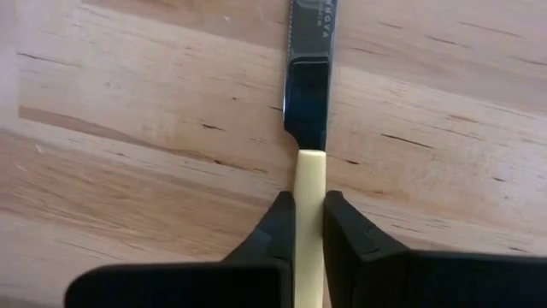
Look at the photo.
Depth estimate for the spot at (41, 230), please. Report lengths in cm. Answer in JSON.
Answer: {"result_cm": 9.4}
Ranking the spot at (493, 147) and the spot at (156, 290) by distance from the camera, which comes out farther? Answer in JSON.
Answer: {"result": "spot at (493, 147)"}
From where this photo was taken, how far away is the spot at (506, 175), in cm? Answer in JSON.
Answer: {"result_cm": 8.3}
